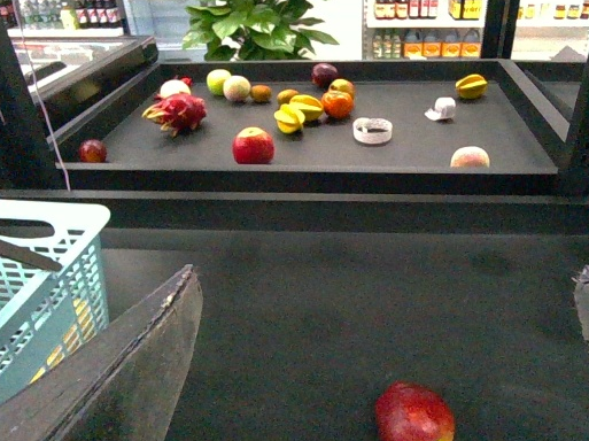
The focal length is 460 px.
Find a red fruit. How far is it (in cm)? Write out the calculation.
Position in the image: (415, 416)
Opposite edges: (374, 412), (451, 412)
Span in pixels = 451 − 374 = 77 px
Physical span ≈ 8.3 cm
Depth = focal length × physical span ÷ span in pixels = 460 × 8.3 ÷ 77 = 49.6 cm
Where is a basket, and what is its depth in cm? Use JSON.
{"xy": [40, 285], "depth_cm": 47.2}
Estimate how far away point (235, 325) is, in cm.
65.3
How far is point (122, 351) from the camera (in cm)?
7.1
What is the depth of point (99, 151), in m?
1.040
